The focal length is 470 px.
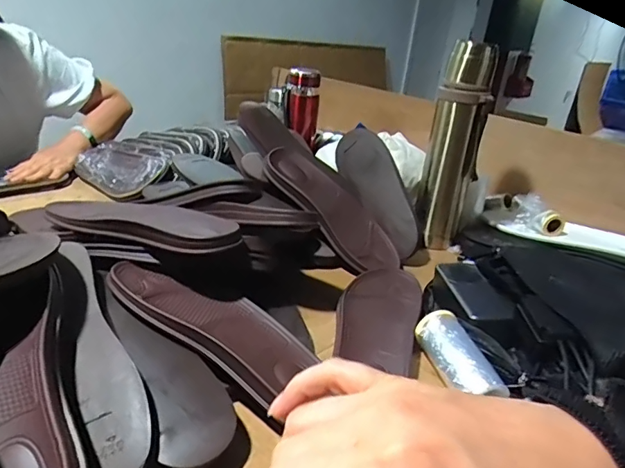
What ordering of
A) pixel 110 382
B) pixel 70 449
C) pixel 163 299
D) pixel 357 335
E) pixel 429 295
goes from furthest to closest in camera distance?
pixel 429 295
pixel 357 335
pixel 163 299
pixel 110 382
pixel 70 449

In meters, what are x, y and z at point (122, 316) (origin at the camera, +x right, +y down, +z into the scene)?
(-0.181, 0.078, 0.445)

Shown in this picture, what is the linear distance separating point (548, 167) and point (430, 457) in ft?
2.71

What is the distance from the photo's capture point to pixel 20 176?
2.821ft

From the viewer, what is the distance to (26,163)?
89.7 centimetres

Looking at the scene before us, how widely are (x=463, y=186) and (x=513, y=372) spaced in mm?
381

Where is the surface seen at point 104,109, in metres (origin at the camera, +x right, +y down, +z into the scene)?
(-0.485, -0.290, 1.086)

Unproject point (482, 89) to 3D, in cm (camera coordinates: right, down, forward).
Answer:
(25.3, -21.4, 69.2)

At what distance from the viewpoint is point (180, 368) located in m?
0.41

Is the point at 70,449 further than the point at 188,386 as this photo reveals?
No

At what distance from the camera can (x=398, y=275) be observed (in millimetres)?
654

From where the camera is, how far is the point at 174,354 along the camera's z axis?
0.42 metres

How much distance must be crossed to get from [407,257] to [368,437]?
573 millimetres

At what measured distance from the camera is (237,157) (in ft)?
2.81

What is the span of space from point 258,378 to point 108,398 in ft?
0.39

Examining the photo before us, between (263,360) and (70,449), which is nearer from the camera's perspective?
(70,449)

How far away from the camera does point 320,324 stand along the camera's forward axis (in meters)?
0.56

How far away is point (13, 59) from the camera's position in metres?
0.93

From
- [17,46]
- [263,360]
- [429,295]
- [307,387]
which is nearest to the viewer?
[307,387]

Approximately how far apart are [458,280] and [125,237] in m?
0.40

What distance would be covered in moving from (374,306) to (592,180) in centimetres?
50.2

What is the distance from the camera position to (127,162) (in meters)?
0.90

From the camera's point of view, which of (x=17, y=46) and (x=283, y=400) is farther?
(x=17, y=46)
